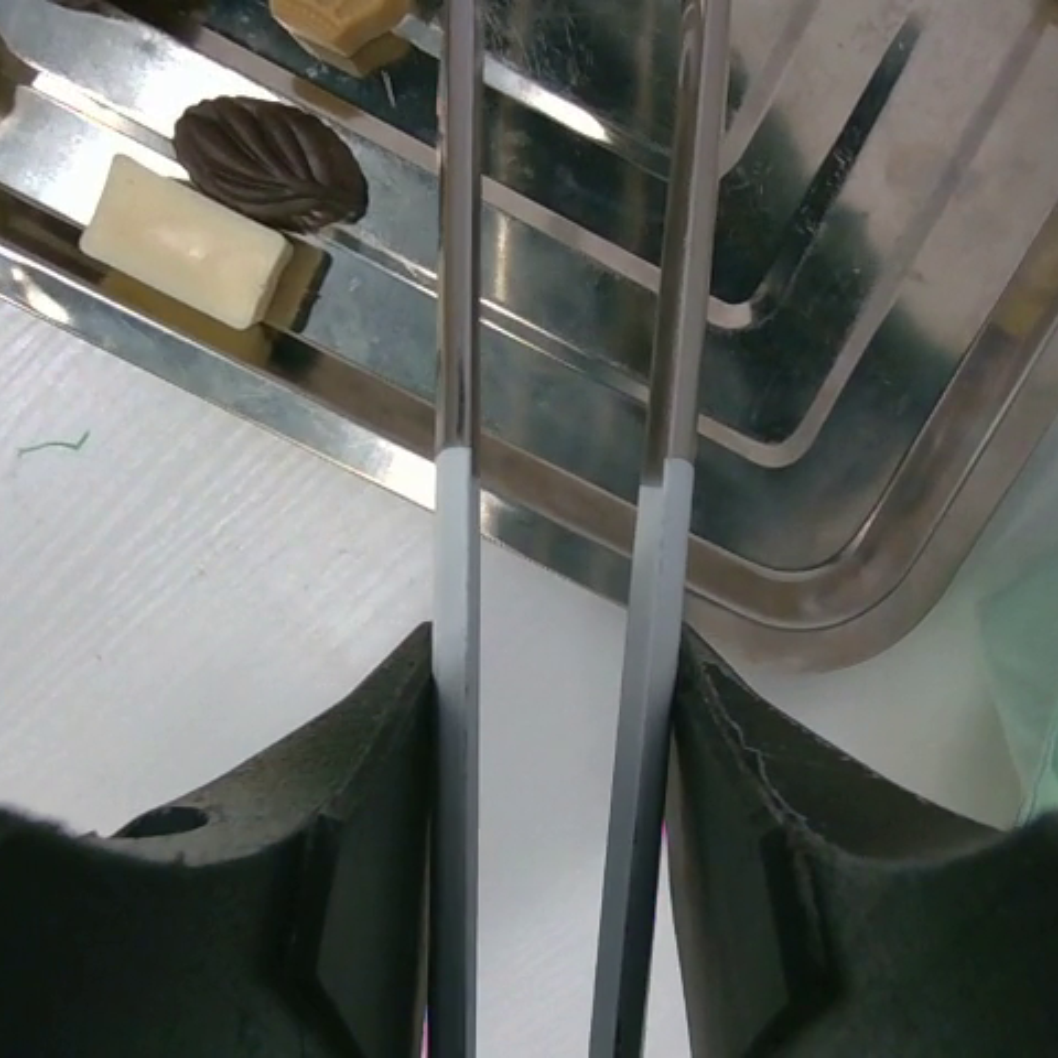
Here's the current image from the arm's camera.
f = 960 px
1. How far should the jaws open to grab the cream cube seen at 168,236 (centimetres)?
2.1 centimetres
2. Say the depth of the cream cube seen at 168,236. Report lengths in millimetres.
187 millimetres
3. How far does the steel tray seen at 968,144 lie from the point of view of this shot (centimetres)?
19.9 centimetres
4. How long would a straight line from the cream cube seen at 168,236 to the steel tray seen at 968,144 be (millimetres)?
165 millimetres
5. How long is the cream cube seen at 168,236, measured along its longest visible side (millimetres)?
37 millimetres
